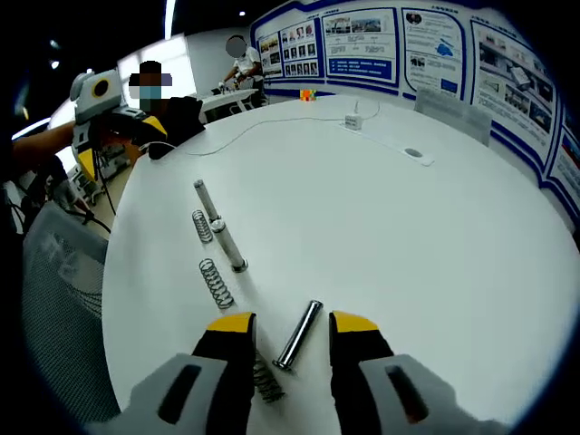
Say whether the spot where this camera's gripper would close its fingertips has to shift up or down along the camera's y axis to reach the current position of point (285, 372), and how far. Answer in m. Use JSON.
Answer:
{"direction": "down", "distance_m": 0.043}

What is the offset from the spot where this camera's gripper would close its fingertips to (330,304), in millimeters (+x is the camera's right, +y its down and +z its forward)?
(26, 2, 16)

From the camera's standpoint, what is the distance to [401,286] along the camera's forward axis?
0.142 m

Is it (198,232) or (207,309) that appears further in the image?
(198,232)

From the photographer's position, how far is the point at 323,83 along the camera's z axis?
229.9cm

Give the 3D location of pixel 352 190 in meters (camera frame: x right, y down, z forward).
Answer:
(0.078, -0.044, 0.242)

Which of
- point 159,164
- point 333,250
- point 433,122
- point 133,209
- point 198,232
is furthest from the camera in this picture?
point 433,122

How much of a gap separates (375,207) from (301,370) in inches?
7.41

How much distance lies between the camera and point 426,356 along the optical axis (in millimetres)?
94

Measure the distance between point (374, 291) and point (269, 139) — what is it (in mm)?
384

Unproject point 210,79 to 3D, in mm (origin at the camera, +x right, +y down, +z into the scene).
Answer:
(-1872, -3295, 3110)

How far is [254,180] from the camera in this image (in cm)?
28.0

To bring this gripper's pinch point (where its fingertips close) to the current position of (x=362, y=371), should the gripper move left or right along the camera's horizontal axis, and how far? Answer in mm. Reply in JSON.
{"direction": "right", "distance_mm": 21}

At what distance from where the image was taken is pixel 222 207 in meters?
0.242

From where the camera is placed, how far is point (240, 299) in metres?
0.151

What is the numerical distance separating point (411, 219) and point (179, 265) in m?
0.269

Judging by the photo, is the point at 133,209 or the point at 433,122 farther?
the point at 433,122

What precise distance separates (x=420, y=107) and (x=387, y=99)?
142.5cm

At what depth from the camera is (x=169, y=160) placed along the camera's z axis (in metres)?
0.418

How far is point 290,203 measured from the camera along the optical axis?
233 mm

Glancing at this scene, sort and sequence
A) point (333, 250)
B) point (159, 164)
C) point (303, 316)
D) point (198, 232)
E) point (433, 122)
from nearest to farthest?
point (303, 316), point (333, 250), point (198, 232), point (159, 164), point (433, 122)

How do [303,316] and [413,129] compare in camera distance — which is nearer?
[303,316]

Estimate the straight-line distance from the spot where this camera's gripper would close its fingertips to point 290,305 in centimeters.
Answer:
2.0

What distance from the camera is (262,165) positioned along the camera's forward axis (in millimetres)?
313

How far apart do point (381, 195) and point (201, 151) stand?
1.361ft

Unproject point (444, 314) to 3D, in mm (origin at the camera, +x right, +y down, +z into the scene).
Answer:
(132, 79, 114)

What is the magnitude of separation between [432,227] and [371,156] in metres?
0.181
